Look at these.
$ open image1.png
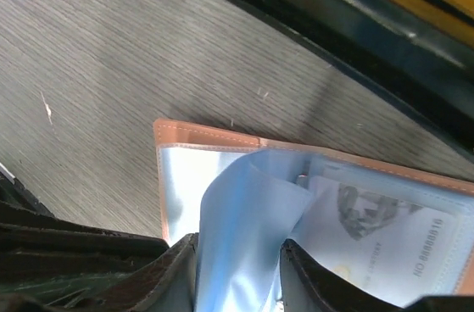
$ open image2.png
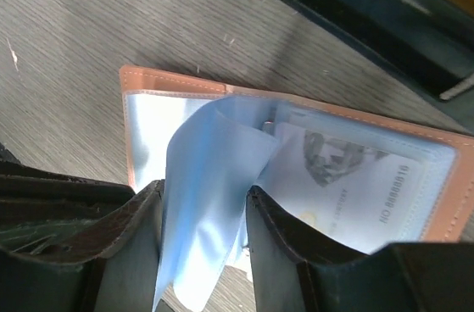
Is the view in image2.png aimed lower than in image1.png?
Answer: yes
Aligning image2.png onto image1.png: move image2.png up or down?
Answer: down
